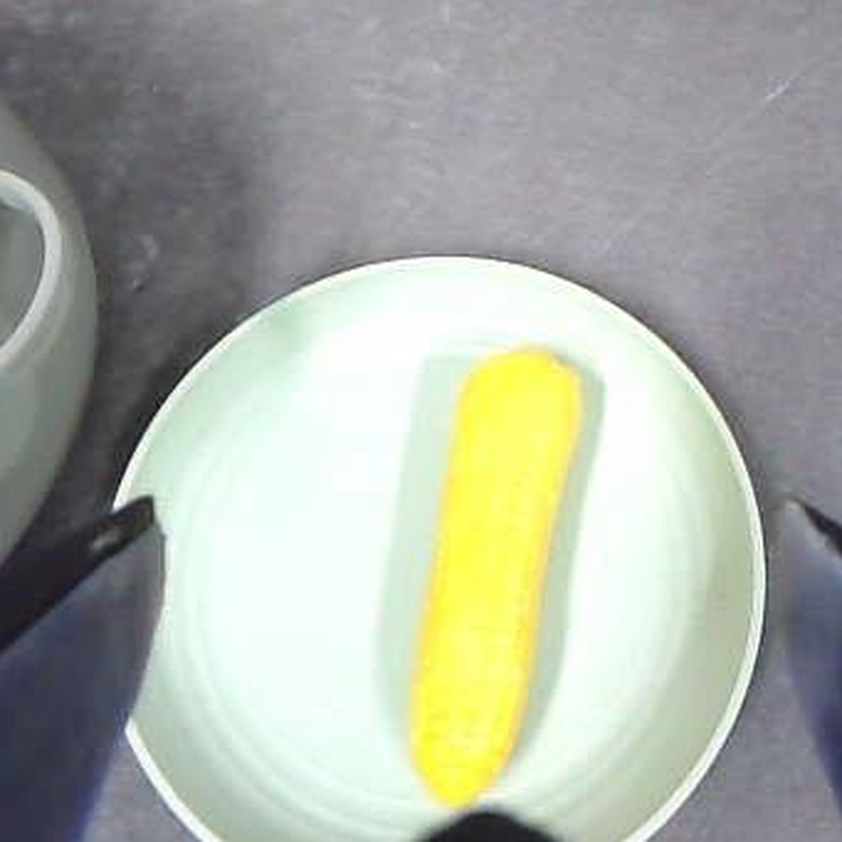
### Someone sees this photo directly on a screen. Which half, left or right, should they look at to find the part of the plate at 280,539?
Left

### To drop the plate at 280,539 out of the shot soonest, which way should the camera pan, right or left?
Right

